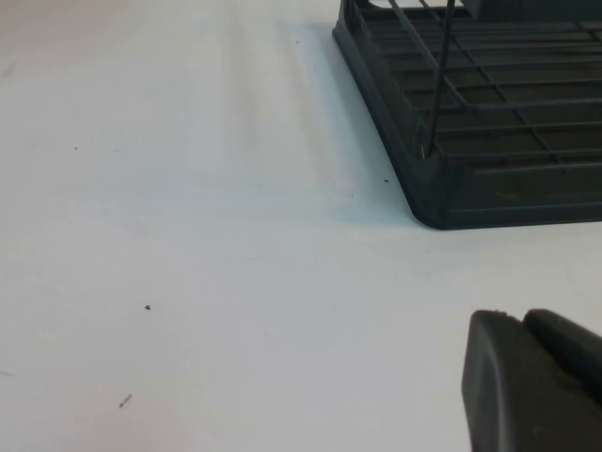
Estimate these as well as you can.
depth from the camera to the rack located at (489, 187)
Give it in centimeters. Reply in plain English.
The estimated depth of the rack located at (489, 187) from the camera is 33.0 centimeters.

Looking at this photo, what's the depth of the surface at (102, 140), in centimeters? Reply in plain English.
Relative to the camera, the surface at (102, 140) sits at a depth of 41.6 centimeters.

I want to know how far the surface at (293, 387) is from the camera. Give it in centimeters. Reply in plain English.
The surface at (293, 387) has a depth from the camera of 26.0 centimeters.

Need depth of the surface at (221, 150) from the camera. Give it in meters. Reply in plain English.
The estimated depth of the surface at (221, 150) from the camera is 0.407 meters.

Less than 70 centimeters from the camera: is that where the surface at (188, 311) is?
Yes

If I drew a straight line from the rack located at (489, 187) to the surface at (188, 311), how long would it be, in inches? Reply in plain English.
The Euclidean distance from the rack located at (489, 187) to the surface at (188, 311) measures 7.2 inches.

